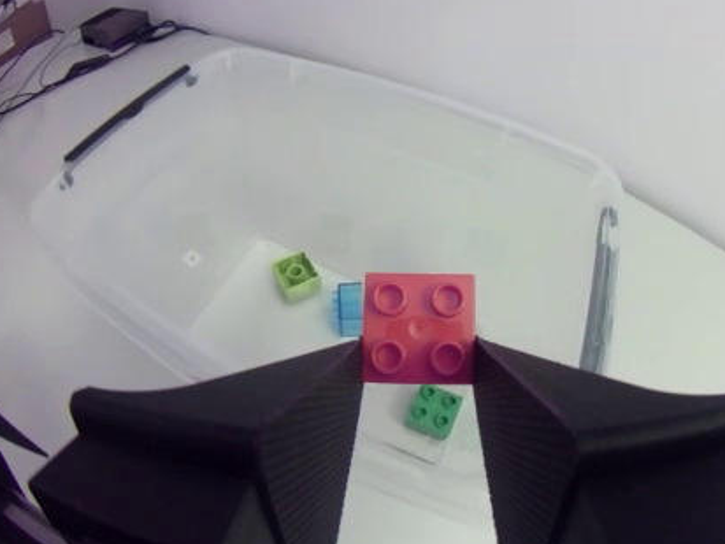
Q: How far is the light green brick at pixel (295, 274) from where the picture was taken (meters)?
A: The depth is 0.322 m.
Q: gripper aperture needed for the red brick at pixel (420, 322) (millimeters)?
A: I'd estimate 30 mm.
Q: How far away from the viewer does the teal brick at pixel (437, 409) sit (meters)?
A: It's 0.260 m away.
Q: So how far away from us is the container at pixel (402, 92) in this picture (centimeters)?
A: I'd say 22.0 cm.
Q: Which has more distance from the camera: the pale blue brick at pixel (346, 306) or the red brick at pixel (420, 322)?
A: The pale blue brick is further away.
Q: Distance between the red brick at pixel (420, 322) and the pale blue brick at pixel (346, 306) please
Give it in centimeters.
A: About 19.9 cm.
